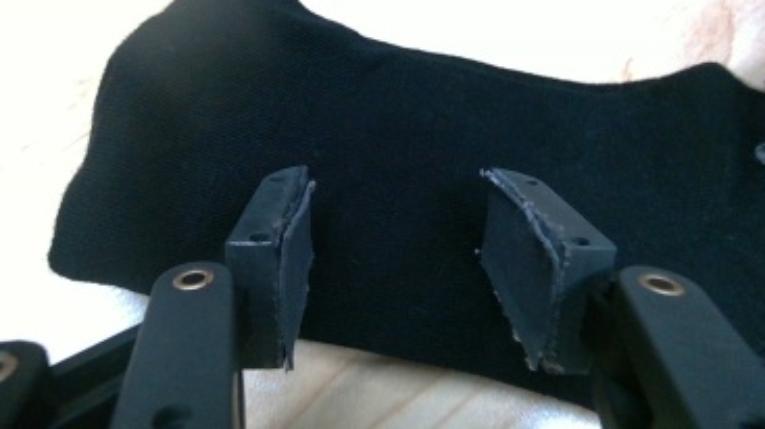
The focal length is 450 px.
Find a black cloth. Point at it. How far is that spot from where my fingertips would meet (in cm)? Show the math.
Where the fingertips would meet: at (395, 205), depth ≈ 11.2 cm
Black cloth: at (249, 90), depth ≈ 10.8 cm
Forward = object depth - fingertip depth = 10.8 - 11.2 = -0.4 cm
Right of the fingertips ≈ -3.6 cm
Down from the fingertips ≈ -2.8 cm
Distance = √(forward² + right² + down²) = √((-0.4)² + (-3.6)² + (-2.8)²) = 4.6 cm
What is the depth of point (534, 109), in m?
0.11
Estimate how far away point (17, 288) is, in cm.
10.4
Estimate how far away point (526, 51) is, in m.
0.14
